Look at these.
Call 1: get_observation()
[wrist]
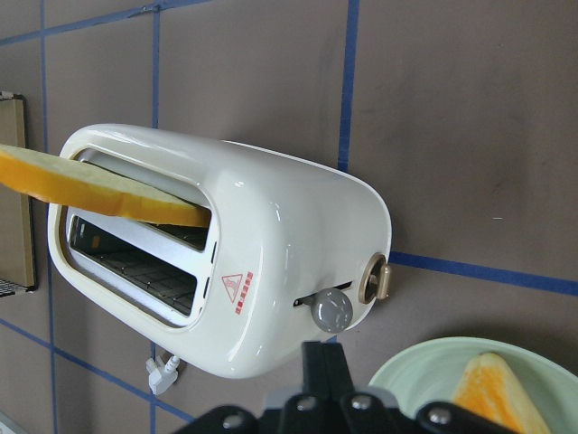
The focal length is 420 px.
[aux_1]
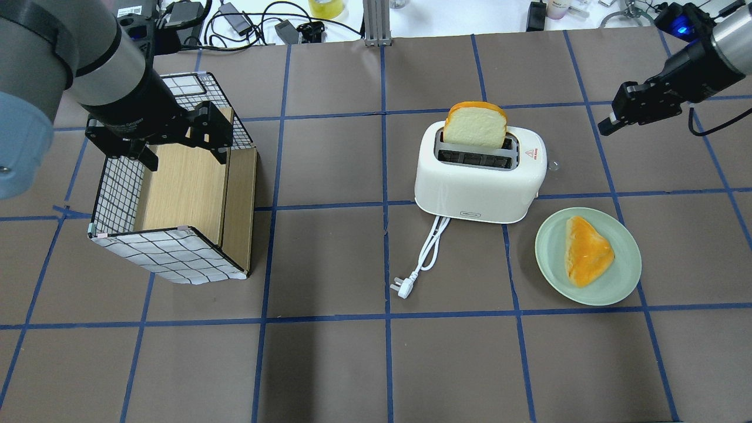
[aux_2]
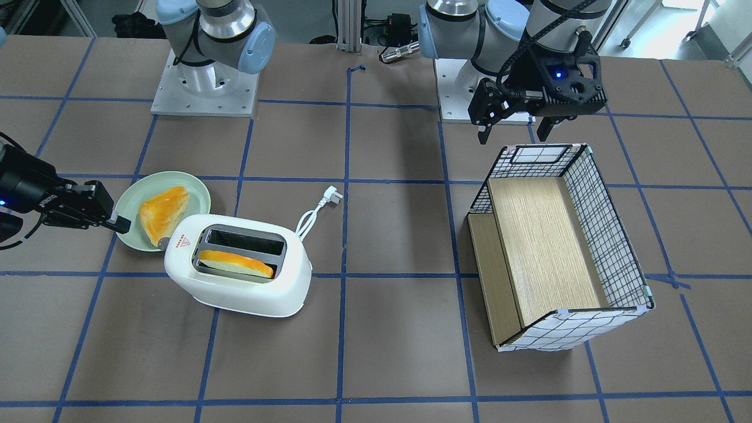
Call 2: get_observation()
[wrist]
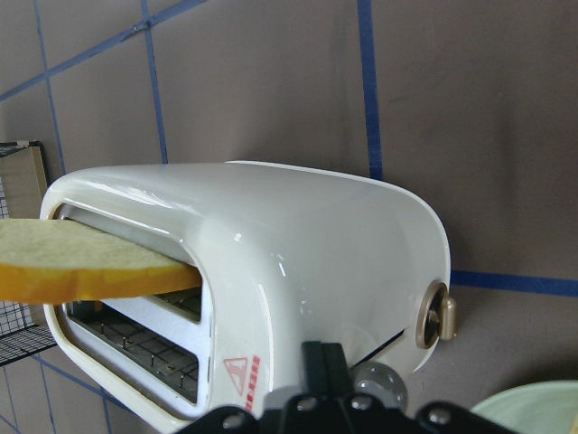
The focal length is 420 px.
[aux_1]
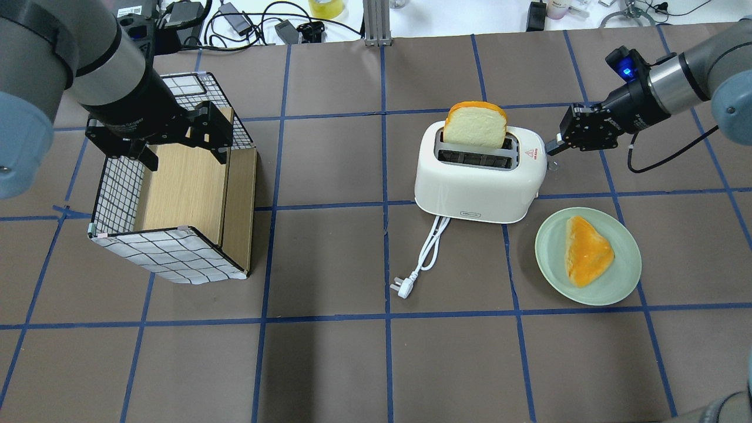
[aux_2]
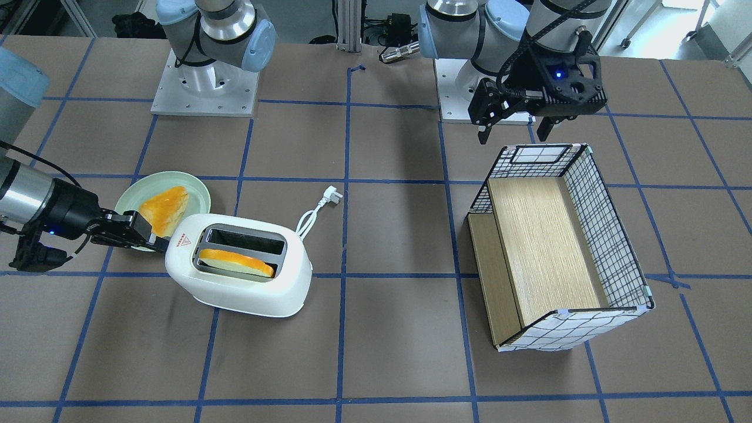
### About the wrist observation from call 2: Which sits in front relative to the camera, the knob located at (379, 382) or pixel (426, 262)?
the knob located at (379, 382)

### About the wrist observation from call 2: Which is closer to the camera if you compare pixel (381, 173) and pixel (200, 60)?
Pixel (381, 173) is in front.

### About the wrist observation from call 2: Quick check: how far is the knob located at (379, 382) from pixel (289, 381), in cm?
The distance is about 3.3 cm.

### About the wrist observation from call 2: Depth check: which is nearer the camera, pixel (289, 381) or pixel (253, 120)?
Pixel (289, 381) is in front.

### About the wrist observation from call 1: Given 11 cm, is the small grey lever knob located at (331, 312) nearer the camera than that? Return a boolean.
false

